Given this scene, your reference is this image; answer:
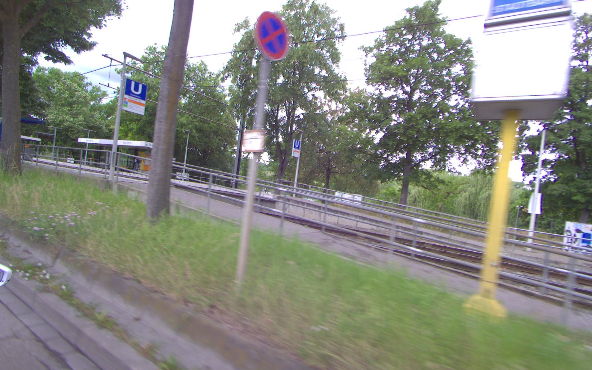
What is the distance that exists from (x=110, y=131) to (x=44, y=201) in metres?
54.8

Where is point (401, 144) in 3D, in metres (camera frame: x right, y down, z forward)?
(6.00, -2.72, 17.56)

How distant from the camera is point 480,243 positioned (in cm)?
1307

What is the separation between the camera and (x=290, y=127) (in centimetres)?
2446

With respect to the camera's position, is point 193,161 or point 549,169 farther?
point 193,161

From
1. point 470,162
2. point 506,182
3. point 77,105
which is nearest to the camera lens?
point 506,182

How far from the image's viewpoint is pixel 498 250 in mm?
3351

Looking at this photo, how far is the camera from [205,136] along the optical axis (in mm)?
35106

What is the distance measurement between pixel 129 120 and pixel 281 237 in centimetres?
3354

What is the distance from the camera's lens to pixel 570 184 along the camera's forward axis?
17360mm

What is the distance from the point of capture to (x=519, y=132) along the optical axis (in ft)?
10.7

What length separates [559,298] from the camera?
19.1ft

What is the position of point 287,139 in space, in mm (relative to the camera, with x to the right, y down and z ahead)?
(-745, -3880, 22743)

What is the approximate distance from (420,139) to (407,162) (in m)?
2.68

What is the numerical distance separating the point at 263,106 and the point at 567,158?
19.9 m

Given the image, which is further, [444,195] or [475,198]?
[475,198]

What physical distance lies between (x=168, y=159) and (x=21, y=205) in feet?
8.39

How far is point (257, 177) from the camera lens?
2836 millimetres

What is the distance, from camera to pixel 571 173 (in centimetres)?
1483

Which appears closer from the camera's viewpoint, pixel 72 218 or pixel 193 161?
pixel 72 218

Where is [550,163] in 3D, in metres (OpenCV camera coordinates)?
(13.01, -1.47, 15.64)

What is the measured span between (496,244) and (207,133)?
32867 millimetres

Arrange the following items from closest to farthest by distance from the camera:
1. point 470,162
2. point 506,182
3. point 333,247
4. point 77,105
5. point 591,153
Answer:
point 506,182, point 333,247, point 591,153, point 470,162, point 77,105
